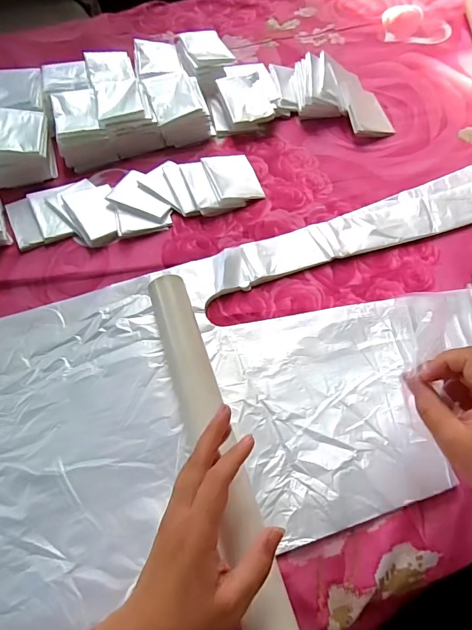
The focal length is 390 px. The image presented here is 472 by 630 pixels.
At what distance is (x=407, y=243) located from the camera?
0.469 metres

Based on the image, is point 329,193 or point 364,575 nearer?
point 364,575

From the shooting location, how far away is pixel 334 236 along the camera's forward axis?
18.31 inches

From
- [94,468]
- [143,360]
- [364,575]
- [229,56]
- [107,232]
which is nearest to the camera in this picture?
[364,575]

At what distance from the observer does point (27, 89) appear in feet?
1.791

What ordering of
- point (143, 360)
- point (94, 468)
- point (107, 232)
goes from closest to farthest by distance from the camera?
point (94, 468) < point (143, 360) < point (107, 232)

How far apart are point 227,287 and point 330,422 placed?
0.591ft

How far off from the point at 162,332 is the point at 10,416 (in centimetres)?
16.7

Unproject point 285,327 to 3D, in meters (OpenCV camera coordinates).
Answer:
(0.053, 0.013, 0.420)

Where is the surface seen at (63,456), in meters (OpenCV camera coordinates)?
(-0.160, 0.132, 0.368)

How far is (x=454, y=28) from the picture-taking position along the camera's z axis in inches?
25.86

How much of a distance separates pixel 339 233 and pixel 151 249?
226 millimetres

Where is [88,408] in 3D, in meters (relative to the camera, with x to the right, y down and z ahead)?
(-0.145, 0.091, 0.387)

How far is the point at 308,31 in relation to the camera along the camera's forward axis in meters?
0.671

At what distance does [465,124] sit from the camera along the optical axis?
55.3cm

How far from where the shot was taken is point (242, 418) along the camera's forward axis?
1.236 ft

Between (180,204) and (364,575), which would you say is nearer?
(364,575)

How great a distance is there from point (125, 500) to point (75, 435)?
3.10 inches

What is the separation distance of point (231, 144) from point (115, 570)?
1.695 feet

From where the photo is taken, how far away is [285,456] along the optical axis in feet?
1.179

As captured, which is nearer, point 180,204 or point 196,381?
point 196,381

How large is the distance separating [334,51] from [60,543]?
76.1 centimetres

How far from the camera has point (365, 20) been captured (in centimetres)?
67.9
